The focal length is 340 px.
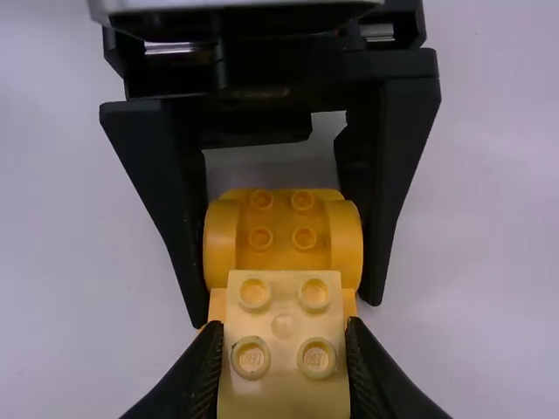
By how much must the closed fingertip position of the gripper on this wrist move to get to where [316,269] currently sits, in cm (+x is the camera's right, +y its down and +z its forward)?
(1.2, -1.6, 2.4)

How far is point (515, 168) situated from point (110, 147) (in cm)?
20.7

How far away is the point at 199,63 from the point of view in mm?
108

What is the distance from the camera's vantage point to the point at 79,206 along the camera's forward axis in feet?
0.514

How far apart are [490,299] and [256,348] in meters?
0.107

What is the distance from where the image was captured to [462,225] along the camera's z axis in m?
0.157

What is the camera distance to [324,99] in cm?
11.7

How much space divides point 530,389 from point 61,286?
0.185m

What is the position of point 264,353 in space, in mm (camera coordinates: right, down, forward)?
(-4, 35, 85)

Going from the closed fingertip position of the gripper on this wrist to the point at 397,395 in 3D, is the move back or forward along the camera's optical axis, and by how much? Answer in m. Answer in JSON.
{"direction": "back", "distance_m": 0.038}

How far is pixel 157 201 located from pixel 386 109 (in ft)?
0.249

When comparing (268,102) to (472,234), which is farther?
(472,234)

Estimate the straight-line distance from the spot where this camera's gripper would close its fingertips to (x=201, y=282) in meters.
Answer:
0.037

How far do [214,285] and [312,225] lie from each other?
0.131 feet

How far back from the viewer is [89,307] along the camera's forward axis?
13.5cm

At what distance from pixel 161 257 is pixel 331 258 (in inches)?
2.95

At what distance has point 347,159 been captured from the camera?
0.147 m

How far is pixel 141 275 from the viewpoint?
142 mm

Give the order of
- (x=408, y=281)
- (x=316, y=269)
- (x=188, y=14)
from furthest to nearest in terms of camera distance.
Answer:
1. (x=408, y=281)
2. (x=316, y=269)
3. (x=188, y=14)

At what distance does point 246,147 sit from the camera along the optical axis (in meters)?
0.175

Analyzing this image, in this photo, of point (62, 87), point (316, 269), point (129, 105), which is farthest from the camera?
point (62, 87)

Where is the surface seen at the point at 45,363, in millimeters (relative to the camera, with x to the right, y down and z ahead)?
(-87, 55, 125)

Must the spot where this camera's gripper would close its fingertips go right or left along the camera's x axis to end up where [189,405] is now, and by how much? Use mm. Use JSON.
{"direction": "left", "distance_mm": 17}

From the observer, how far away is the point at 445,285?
14.3 cm

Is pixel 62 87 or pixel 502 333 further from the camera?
pixel 62 87

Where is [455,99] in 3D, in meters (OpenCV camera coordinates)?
(0.100, -0.066, 0.195)
